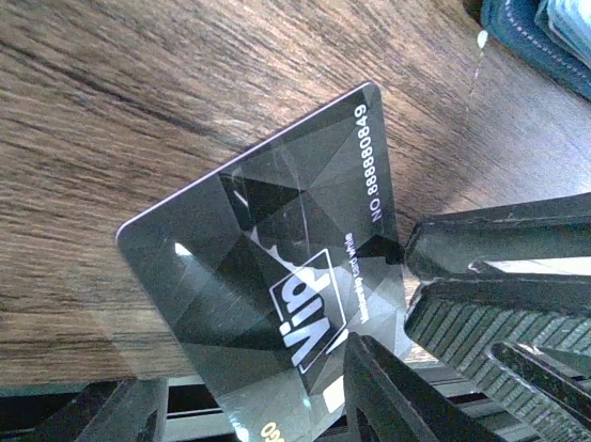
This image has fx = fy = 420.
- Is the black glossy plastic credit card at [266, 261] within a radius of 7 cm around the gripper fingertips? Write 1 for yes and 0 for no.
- 1
